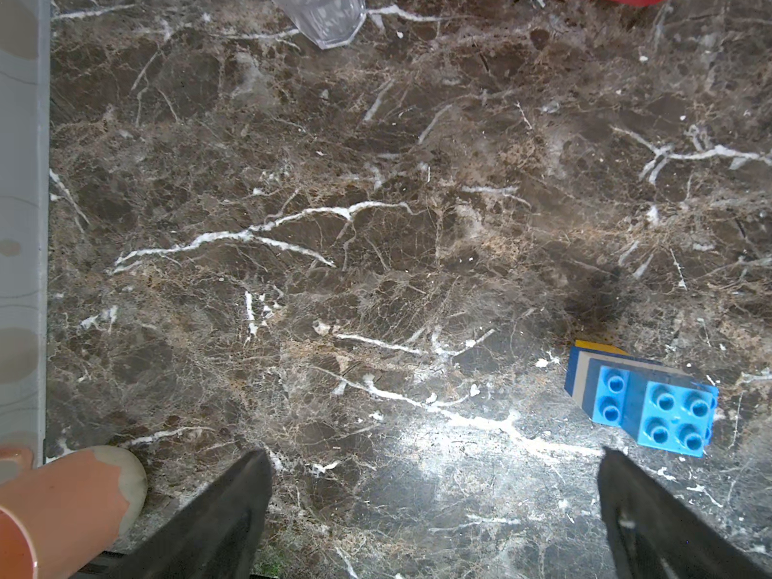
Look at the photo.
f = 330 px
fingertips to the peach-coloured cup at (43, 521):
29.6 cm to the left, 17.3 cm down, 8.5 cm forward
